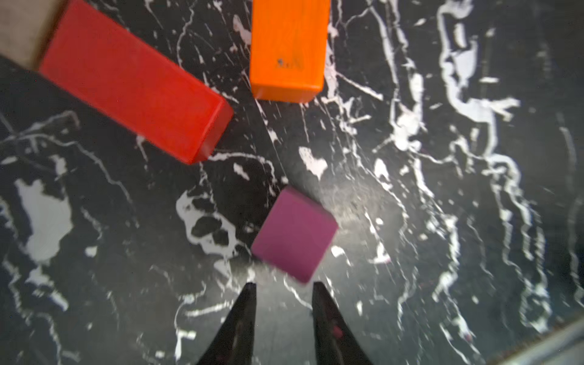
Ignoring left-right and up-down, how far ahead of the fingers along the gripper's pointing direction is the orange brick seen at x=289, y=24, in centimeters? 2.7 cm
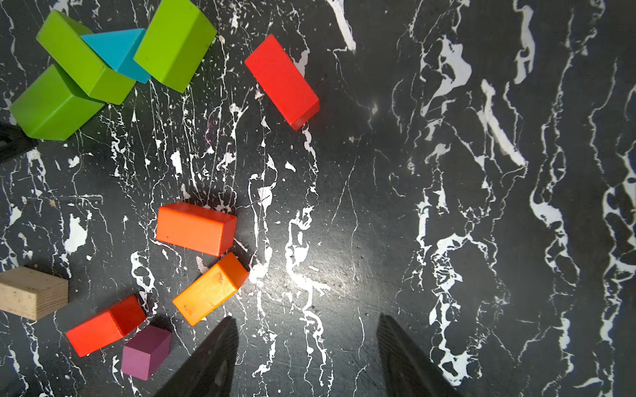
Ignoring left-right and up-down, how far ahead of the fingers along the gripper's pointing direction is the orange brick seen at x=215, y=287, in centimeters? 8.2 cm
